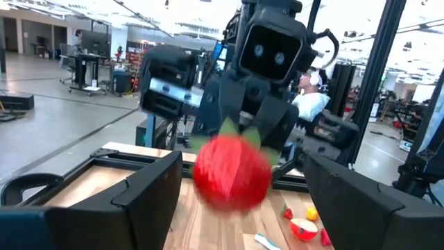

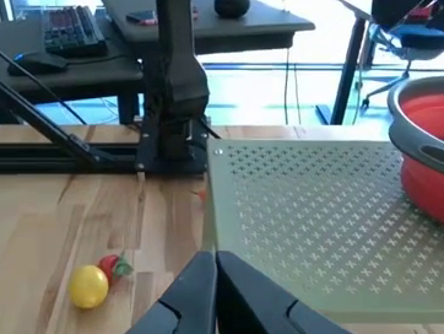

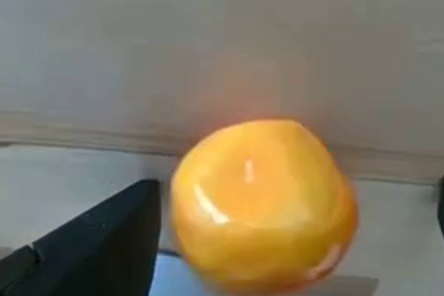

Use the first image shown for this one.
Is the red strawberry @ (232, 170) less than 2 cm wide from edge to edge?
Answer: no
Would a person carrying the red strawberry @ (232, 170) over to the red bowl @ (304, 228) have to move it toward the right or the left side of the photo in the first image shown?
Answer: right
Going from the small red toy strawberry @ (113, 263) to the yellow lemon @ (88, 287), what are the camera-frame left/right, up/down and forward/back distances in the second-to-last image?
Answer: 2 cm to the left, then 2 cm down, then 4 cm back
